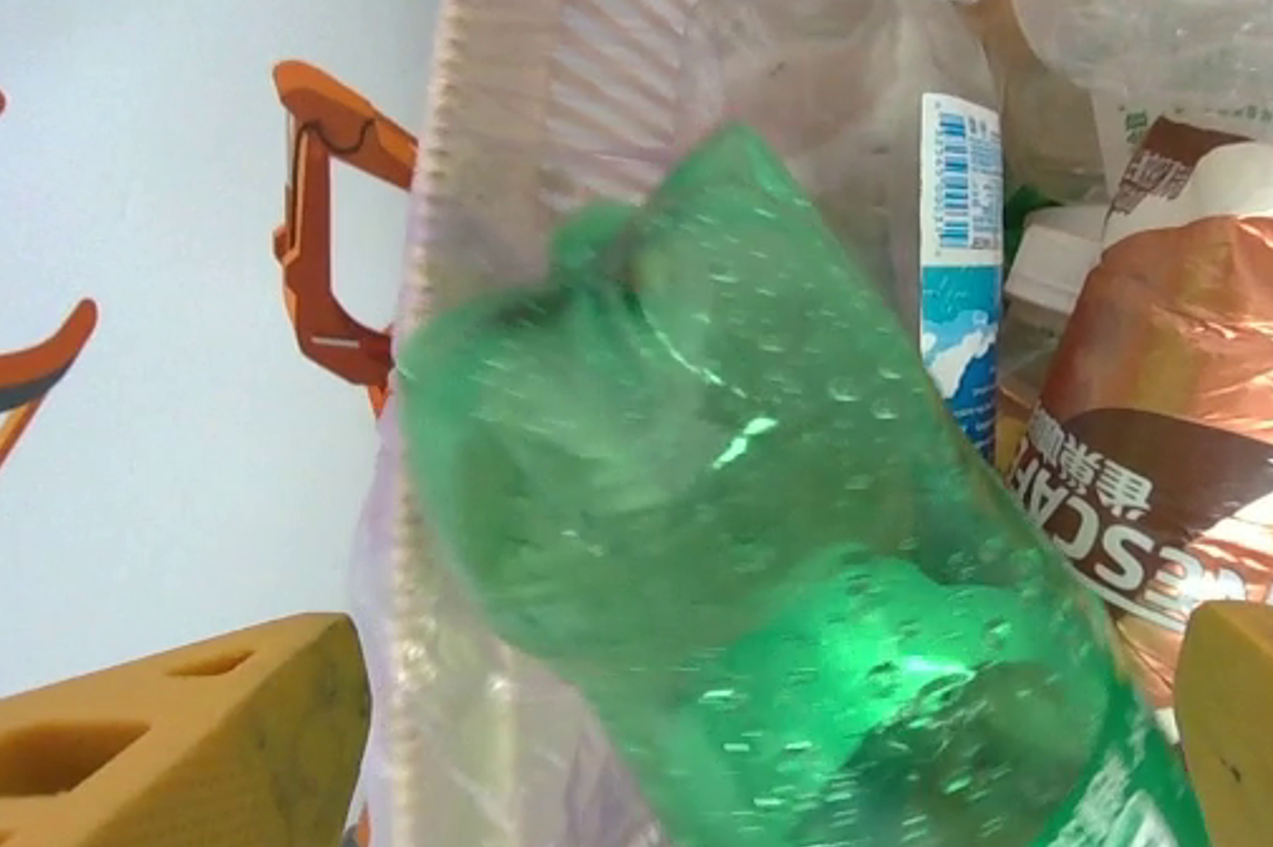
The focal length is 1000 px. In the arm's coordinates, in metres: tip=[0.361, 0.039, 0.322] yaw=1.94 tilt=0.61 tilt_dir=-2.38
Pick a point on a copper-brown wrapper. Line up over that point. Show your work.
Copper-brown wrapper: at (1228, 432)
Spot straight below the gripper: (827, 603)
Error right in the image: about 0.053 m
Error up in the image: about 0.018 m
Image right, in the arm's axes = (cos(yaw), sin(yaw)) = (cos(1.94), sin(1.94)) = (-0.361, 0.933)
Image up, in the arm's axes = (-sin(yaw), cos(yaw)) = (-0.933, -0.361)
Move = error right * image right + error up * image up = 0.053 * (-0.361, 0.933) + 0.018 * (-0.933, -0.361) = (-0.036, 0.043) m
Target = tip + move = (0.361, 0.039) + (-0.036, 0.043) = (0.325, 0.082) m
Distance to move = sqrt((-0.036)^2 + 0.043^2) = 0.056 m
Lined up before the move (within 0.02 m)? 0.056 >= 0.02, so no
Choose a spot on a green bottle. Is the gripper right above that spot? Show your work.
Green bottle: at (702, 487)
Spot straight below the gripper: (827, 603)
Error right in the image: about -0.013 m
Error up in the image: about 0.015 m
Image right, in the arm's axes = (cos(yaw), sin(yaw)) = (cos(1.94), sin(1.94)) = (-0.361, 0.933)
Image up, in the arm's axes = (-sin(yaw), cos(yaw)) = (-0.933, -0.361)
Move = error right * image right + error up * image up = -0.013 * (-0.361, 0.933) + 0.015 * (-0.933, -0.361) = (-0.009, -0.018) m
Target = tip + move = (0.361, 0.039) + (-0.009, -0.018) = (0.352, 0.021) m
Distance to move = sqrt((-0.009)^2 + (-0.018)^2) = 0.02012 m
Lined up (within 0.02 m)? 0.02012 >= 0.02, so no
